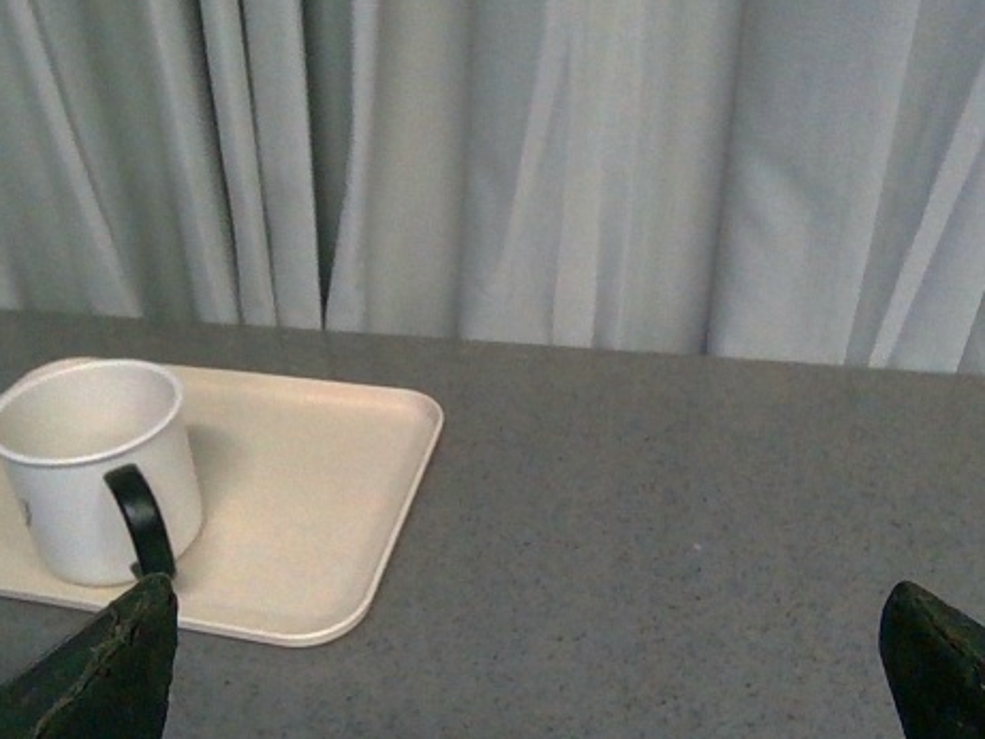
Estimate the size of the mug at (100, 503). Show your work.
Physical span ≈ 12.0 cm
Edge pixels: (76, 365), (114, 584)
Span in pixels = √((114 − 76)² + (584 − 365)²) = 222 px
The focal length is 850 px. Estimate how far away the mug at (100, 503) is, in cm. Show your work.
Distance from the camera = focal length × physical span / span in pixels = 850 × 12.0 / 222 = 45.9 cm
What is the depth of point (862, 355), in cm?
62.1
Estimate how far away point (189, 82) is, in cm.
60.2
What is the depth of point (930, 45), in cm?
49.0
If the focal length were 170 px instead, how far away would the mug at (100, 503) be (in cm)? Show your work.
Distance from the camera = focal length × physical span / span in pixels = 170 × 12.0 / 222 = 9.2 cm
